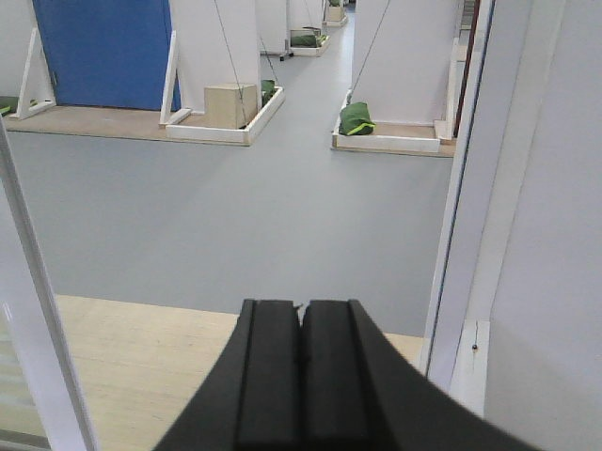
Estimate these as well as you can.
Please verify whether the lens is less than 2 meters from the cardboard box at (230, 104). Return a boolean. false
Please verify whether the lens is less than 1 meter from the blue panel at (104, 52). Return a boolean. false
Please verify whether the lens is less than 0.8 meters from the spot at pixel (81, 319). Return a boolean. false
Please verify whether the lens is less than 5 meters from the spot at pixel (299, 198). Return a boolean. true
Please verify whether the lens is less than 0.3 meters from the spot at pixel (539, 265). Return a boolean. false
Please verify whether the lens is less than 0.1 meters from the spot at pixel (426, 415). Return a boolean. true
